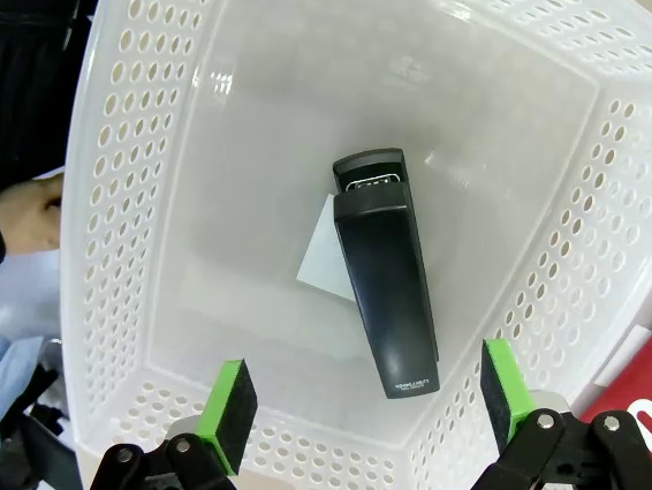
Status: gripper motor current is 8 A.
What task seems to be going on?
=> A gripper seems to be reaching into a container to pick up an item.
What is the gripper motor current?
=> 8 A
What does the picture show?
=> A black stapler and a piece of white paper lie in a white plastic basket, with green-and-black gripper fingers at the bottom edge.
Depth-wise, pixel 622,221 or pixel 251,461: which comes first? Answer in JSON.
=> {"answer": "pixel 622,221"}
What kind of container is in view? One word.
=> Basket
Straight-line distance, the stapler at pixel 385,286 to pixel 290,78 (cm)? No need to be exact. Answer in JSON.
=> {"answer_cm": 10}
